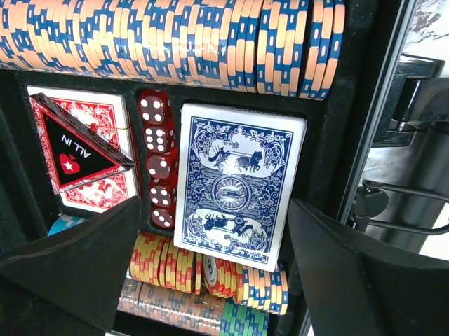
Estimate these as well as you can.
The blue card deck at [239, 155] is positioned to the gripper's right.
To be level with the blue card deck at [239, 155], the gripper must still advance 0.019 meters.
